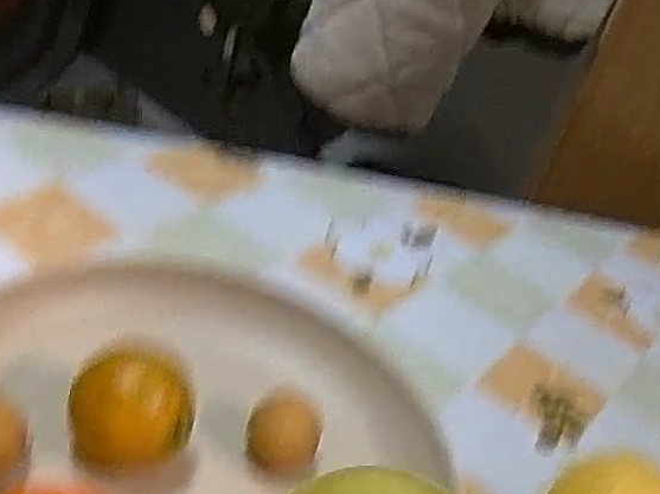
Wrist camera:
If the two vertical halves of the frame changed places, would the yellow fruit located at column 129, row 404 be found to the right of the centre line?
Yes

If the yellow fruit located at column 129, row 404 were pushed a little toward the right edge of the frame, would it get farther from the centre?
No

